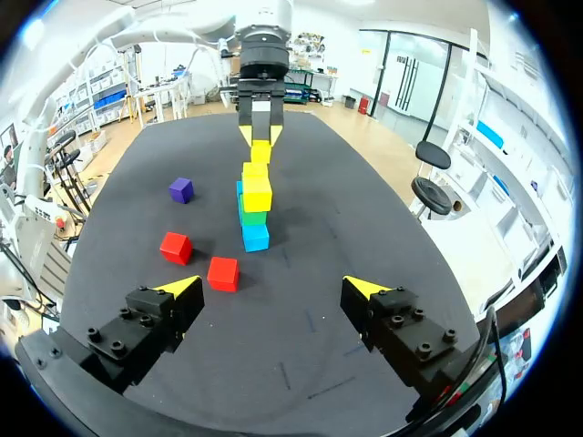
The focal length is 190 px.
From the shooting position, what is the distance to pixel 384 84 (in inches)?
123.20

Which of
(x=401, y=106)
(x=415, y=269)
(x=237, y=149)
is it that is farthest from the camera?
(x=401, y=106)

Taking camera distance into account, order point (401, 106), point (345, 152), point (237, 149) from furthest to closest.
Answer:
1. point (401, 106)
2. point (345, 152)
3. point (237, 149)

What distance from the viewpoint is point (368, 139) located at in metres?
2.635

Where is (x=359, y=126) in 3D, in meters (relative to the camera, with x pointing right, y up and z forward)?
(1.451, 1.561, 3.031)

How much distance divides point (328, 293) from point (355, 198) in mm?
208

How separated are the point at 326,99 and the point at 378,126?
53.67 inches

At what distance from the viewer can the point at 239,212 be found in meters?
0.290

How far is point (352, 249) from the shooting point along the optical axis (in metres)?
0.269

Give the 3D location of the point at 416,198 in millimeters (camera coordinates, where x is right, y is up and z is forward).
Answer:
(1083, 111, 1235)

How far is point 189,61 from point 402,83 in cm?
429.4

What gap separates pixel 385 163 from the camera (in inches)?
84.63

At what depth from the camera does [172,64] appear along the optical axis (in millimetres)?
2467

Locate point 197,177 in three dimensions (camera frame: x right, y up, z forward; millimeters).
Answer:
(-164, 70, 357)

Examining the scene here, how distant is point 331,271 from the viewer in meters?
0.241

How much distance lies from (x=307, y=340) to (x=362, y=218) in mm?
222

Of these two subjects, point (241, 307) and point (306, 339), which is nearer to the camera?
point (306, 339)

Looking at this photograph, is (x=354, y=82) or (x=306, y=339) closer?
(x=306, y=339)

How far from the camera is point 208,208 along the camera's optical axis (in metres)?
0.299

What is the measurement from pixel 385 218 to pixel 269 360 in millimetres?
307

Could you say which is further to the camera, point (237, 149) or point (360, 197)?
point (237, 149)

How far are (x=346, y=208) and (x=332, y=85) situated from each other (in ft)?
15.295

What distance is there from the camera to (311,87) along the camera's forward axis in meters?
3.719
